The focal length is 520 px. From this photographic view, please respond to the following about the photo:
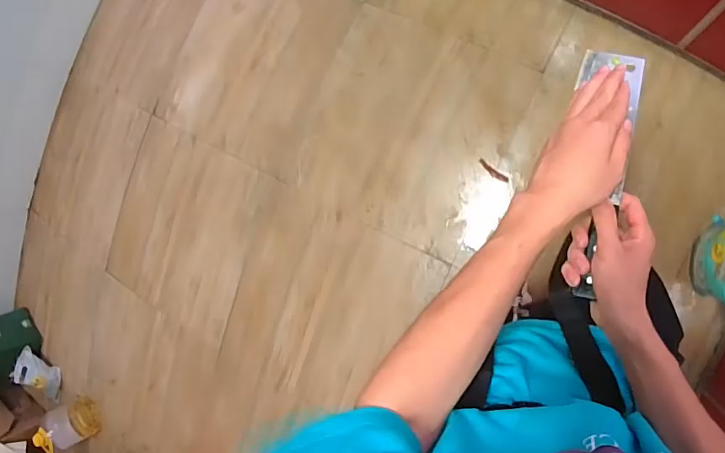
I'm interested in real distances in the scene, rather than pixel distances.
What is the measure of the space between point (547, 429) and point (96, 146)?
1.847 m

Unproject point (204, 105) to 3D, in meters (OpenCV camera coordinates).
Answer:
(-0.526, -0.378, 1.583)

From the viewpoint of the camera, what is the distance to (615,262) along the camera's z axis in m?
0.421

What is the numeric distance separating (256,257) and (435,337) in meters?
1.221

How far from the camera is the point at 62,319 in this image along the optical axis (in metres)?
1.811

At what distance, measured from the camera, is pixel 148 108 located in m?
1.654

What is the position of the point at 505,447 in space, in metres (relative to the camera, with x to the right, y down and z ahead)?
(0.103, 0.172, 0.365)

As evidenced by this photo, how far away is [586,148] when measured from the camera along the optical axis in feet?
1.421

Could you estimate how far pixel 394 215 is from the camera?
4.746 ft

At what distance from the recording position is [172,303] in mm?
1671

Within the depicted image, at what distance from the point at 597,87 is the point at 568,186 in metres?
0.130

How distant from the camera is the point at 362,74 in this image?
1.433 metres

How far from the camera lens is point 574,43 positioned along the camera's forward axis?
50.25 inches

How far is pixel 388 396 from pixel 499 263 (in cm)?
14.4

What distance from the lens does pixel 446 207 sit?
140.2cm

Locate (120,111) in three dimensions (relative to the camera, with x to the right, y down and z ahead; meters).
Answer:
(-0.898, -0.402, 1.686)
